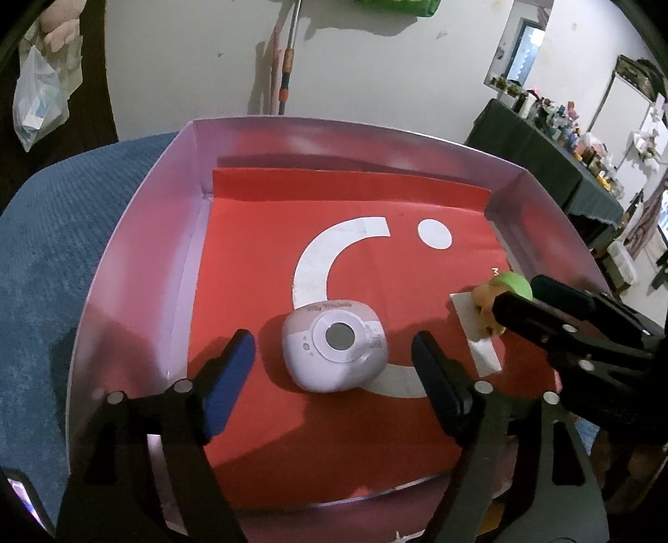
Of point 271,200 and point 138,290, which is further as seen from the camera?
point 271,200

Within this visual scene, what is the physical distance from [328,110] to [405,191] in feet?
3.225

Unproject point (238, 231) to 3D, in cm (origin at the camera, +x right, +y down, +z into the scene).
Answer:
(-6.5, -2.5, 17.1)

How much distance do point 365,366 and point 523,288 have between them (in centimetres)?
12.5

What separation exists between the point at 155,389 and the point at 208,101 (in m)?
1.137

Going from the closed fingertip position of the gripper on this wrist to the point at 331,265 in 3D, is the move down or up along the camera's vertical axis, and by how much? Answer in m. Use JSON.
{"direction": "up", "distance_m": 0.036}

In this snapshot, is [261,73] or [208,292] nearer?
[208,292]

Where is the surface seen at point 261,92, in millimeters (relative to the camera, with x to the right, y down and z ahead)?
(-287, -723, 858)

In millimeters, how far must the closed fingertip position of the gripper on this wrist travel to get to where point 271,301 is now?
40

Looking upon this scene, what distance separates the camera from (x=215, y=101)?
2.738 feet

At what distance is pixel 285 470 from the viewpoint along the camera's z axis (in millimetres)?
92

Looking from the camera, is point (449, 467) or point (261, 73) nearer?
point (449, 467)

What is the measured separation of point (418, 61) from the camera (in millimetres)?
809

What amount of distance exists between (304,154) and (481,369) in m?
0.197

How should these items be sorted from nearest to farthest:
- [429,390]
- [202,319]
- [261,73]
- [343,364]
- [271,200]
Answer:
[429,390] < [343,364] < [202,319] < [271,200] < [261,73]

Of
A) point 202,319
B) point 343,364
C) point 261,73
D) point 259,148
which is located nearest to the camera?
point 343,364

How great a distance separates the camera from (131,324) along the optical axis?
8.3 centimetres

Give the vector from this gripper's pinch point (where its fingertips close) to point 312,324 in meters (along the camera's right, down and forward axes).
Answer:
(-0.009, -0.008, -0.013)

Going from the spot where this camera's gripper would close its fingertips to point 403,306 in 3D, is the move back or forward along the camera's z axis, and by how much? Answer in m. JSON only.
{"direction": "forward", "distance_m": 0.030}

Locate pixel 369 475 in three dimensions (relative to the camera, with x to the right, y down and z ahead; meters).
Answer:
(0.019, 0.103, 0.095)

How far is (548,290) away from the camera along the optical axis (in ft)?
0.455

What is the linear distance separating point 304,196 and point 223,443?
0.177 metres

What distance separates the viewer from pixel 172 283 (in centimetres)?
12.6

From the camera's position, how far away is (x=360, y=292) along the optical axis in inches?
6.30

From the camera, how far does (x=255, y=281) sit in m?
0.151

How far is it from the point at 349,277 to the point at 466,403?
111 millimetres

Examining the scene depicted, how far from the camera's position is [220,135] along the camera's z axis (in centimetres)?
15.1
